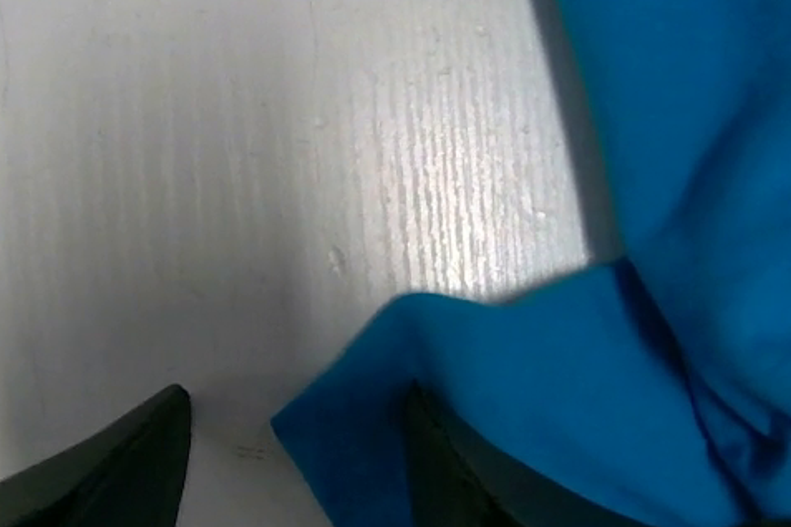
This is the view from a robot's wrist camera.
Give me the side offset to the blue cloth at 672,381, measured from the fingertips. No need to be exact. Spell it out.
Right: eight centimetres.
